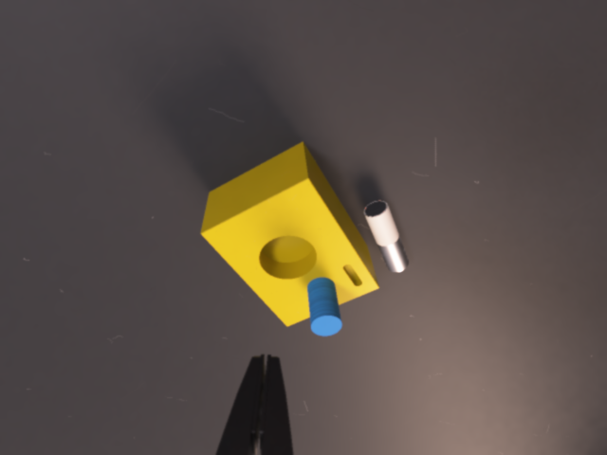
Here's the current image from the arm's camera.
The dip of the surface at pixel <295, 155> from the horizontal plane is 90°.
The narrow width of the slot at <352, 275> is 0.7 centimeters.
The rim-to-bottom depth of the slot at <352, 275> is 0.7 centimeters.
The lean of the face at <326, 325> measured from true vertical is 90°.
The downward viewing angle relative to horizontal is 53°.
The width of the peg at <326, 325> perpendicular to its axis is 2.3 centimeters.
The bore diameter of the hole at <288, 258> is 4.4 centimeters.
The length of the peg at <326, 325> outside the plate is 4.0 centimeters.
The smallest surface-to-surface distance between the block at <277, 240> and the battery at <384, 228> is 0.9 centimeters.
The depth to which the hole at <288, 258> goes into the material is 2.0 centimeters.
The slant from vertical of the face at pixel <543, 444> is 90°.
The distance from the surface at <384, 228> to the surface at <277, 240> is 9.1 centimeters.
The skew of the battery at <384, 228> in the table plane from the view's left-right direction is 67°.
